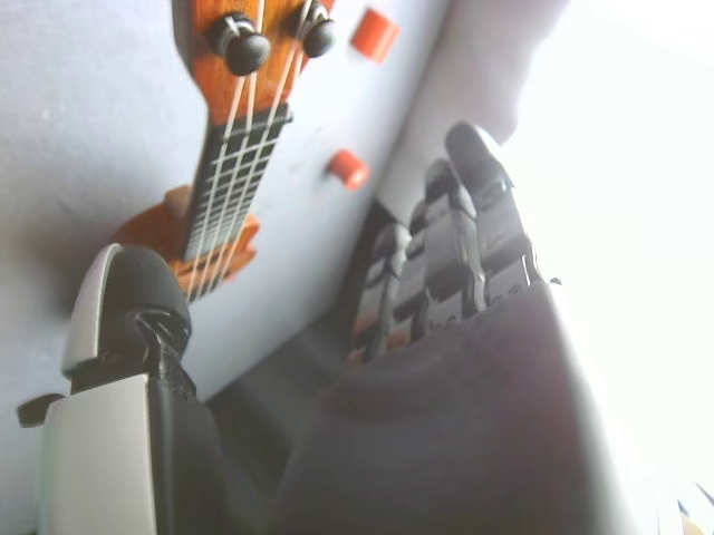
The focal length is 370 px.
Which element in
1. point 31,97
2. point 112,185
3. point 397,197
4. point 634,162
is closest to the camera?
point 31,97

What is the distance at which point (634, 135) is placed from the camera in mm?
328

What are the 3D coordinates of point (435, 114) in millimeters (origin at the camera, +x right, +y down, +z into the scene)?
(63, -199, 429)

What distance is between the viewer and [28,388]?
29.0cm

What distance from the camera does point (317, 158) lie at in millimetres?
371

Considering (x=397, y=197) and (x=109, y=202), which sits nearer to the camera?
(x=109, y=202)

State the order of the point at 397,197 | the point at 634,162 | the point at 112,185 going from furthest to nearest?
the point at 397,197 → the point at 634,162 → the point at 112,185

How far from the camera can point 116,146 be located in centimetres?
21.0

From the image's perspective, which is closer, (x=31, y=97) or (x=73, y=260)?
(x=31, y=97)

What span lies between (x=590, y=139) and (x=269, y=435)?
709 millimetres

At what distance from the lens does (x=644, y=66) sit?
29.3cm

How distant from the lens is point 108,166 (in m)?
0.21

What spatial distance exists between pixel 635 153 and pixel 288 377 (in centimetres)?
69.7

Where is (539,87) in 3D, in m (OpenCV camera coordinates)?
(0.149, -0.187, 0.346)

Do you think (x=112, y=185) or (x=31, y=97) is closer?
(x=31, y=97)

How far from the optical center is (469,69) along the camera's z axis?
1.231 feet

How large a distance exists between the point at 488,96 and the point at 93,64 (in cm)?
33.6

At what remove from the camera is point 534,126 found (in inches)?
14.55

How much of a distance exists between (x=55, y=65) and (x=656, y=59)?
396mm

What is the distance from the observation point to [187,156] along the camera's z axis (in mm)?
254

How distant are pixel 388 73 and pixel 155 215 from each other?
26.4 cm

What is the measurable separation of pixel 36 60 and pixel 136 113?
0.05 meters

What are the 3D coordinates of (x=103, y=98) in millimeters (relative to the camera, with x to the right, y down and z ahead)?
(-143, -96, 186)
